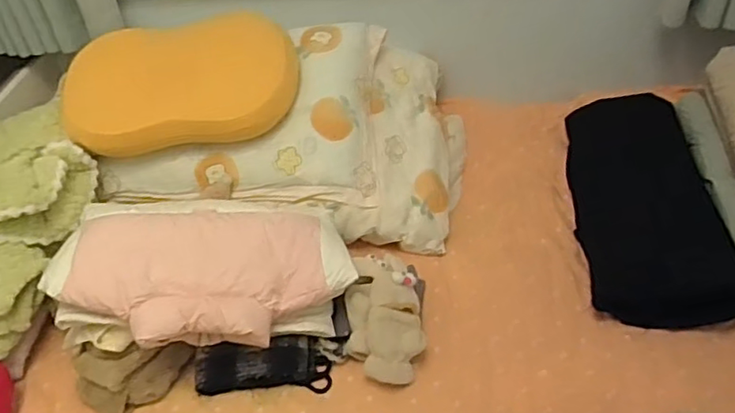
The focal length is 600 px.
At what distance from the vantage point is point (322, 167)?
4.071 feet

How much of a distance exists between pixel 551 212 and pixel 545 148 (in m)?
0.191

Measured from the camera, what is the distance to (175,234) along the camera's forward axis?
102.0cm

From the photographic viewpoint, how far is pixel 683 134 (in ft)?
4.240

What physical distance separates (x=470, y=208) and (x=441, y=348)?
365 mm

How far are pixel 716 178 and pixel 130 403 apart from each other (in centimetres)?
118.1

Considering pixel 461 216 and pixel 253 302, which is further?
pixel 461 216

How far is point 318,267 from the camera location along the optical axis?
1071 millimetres

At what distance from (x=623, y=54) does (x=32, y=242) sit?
4.451 ft

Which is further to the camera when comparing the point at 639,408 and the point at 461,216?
the point at 461,216

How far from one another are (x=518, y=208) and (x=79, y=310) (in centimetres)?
90.0

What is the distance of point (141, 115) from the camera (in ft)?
4.037

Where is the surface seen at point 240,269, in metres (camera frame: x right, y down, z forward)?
(-0.217, 0.108, 1.017)

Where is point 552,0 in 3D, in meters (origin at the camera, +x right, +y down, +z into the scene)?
(0.429, -0.477, 1.398)

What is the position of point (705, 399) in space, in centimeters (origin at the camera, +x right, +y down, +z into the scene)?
(56.6, 32.5, 101.7)

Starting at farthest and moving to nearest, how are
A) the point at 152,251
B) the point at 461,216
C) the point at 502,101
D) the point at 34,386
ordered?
the point at 502,101 > the point at 461,216 > the point at 34,386 > the point at 152,251

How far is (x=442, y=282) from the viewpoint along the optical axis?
3.996 ft

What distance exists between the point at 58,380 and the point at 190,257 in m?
0.378

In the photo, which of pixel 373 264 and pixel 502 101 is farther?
pixel 502 101

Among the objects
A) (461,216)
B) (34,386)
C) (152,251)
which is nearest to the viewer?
(152,251)

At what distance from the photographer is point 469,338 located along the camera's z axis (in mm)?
1124

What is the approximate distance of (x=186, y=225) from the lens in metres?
1.046

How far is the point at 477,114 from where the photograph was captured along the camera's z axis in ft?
4.936
